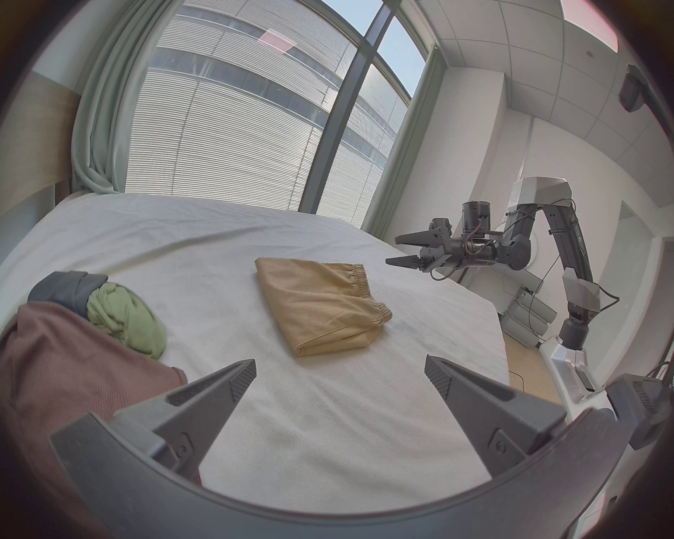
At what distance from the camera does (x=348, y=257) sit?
72.0 centimetres

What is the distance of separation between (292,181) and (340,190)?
473 mm

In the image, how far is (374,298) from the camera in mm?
481

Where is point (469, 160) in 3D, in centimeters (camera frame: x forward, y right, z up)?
(150.0, 144.1, 118.7)

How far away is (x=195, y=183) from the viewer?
0.870 meters

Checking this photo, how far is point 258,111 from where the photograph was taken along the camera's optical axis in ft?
2.874

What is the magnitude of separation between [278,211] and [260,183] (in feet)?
0.919

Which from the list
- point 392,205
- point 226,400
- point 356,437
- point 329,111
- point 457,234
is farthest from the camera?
point 392,205

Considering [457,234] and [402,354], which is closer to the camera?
[402,354]

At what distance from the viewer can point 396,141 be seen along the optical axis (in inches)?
63.30

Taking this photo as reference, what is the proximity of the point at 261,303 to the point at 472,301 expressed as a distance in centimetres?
97.4

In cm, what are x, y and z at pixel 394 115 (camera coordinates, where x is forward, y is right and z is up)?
(152.6, 61.9, 165.4)

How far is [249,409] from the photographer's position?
0.156 meters

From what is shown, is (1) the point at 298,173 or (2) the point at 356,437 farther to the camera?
(1) the point at 298,173

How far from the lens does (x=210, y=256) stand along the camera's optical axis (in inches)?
14.83

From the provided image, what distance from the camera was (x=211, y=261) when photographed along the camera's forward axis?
361 mm

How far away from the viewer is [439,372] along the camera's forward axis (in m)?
0.072

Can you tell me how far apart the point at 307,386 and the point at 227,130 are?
1.330 m

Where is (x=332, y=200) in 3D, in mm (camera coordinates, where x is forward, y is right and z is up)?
(1624, -32, 648)

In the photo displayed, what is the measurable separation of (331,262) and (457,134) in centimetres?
222.9

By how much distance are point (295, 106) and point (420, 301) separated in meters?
1.459

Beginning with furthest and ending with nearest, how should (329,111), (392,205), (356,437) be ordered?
1. (392,205)
2. (329,111)
3. (356,437)

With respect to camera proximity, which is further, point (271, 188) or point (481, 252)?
point (271, 188)
